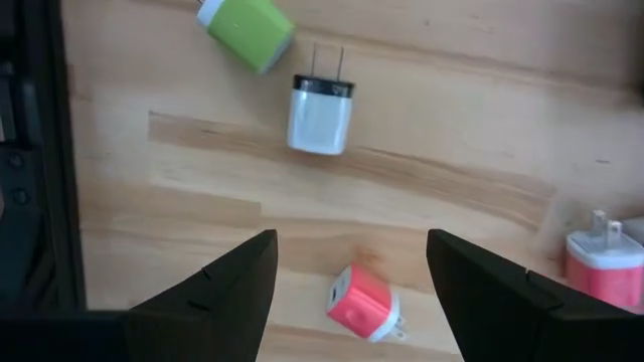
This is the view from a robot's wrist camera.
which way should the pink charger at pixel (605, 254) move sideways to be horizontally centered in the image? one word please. left
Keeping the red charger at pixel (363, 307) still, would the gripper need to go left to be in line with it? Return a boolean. False
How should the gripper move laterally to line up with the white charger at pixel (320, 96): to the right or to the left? left
